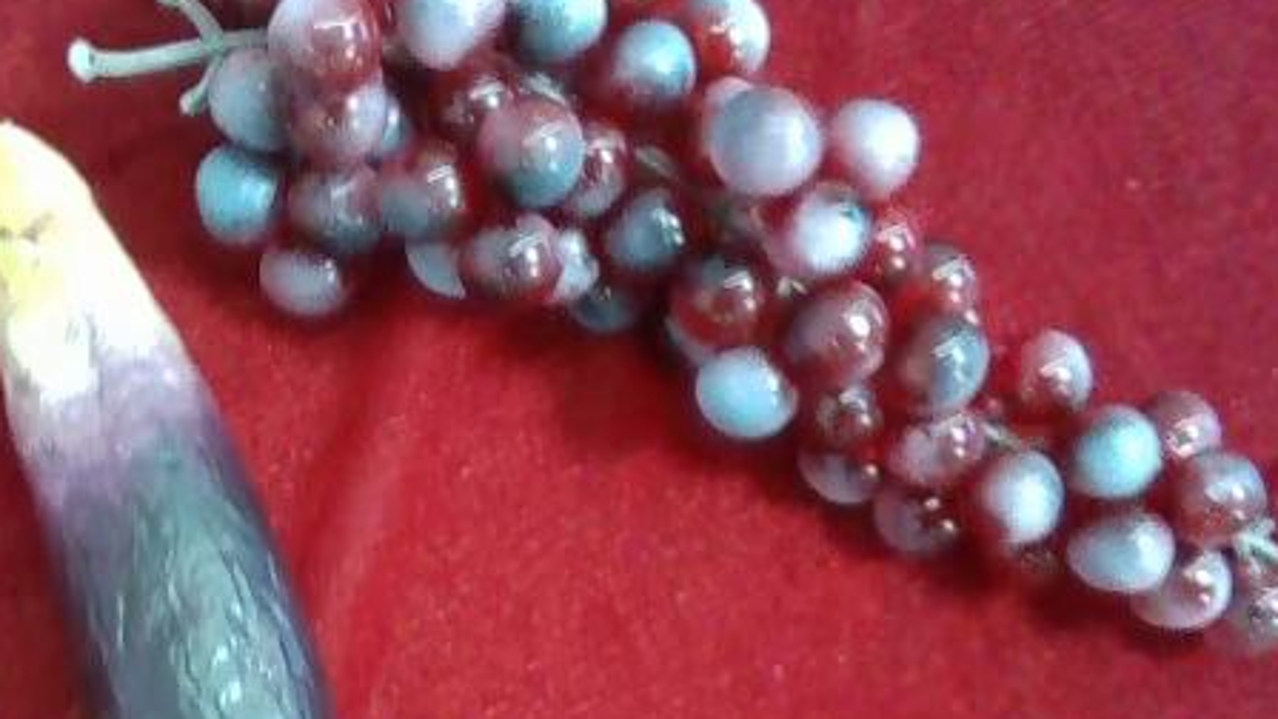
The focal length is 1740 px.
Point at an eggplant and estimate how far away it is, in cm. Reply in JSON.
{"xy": [201, 674], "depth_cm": 29.1}
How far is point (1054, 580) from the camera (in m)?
0.357
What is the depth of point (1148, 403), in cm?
35.0
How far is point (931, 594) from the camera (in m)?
0.358
